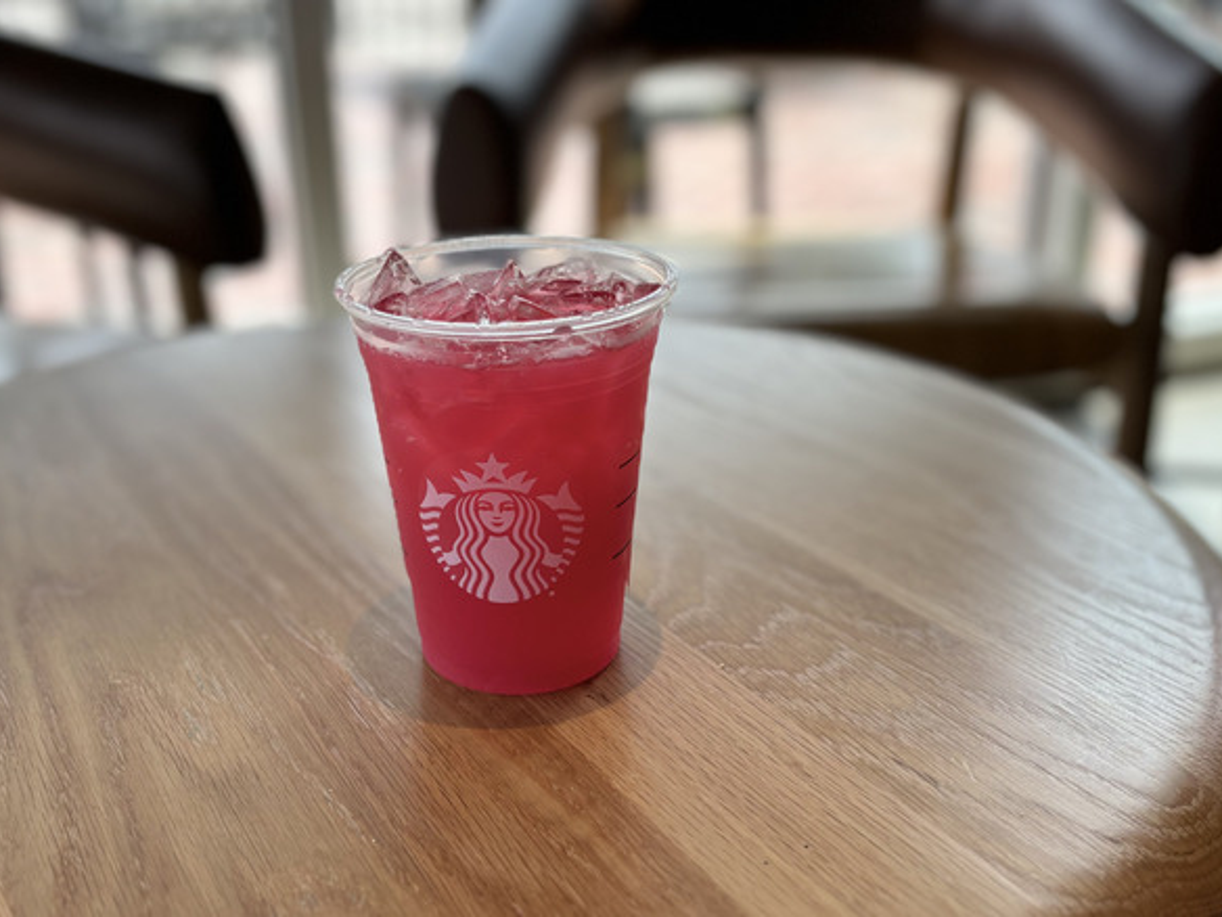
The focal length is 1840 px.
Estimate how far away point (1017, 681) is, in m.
0.568
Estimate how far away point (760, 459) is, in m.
0.731
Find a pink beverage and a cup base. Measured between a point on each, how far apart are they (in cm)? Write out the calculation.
Pink beverage: at (513, 442), depth ≈ 52.8 cm
Cup base: at (522, 677), depth ≈ 56.5 cm
Gap across the image ≈ 7.2 cm
Depth gap = 56.5 - 52.8 = 3.7 cm
Total distance = sqrt(gap across the image^2 + depth gap^2) = sqrt(7.2^2 + 3.7^2) = 8.1 cm
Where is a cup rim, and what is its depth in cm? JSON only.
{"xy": [509, 329], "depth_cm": 50.8}
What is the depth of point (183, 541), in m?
0.674
